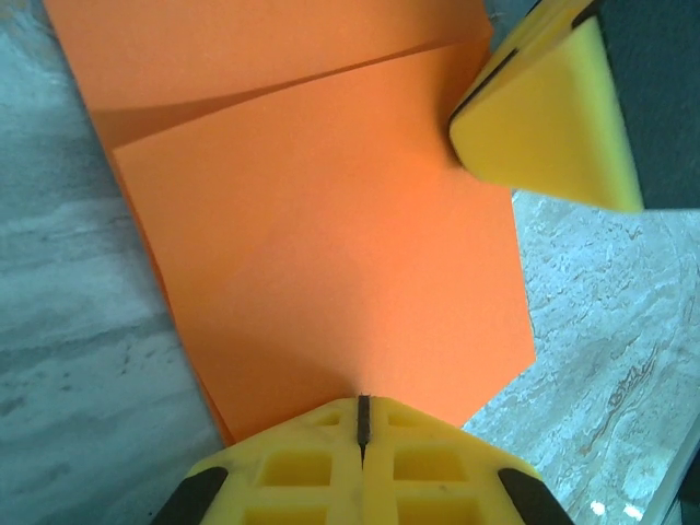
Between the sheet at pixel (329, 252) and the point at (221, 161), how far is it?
Somewhere around 2.7 cm.
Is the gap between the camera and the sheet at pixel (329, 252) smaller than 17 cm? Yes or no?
Yes
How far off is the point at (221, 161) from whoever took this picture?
Looks like 7.1 cm.
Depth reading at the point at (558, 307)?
The camera is 14.4 cm from the point at (558, 307).
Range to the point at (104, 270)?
About 6.4 cm.
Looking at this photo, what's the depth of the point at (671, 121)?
The point at (671, 121) sits about 6.8 cm away.
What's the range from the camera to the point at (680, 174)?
Estimated at 7.1 cm.
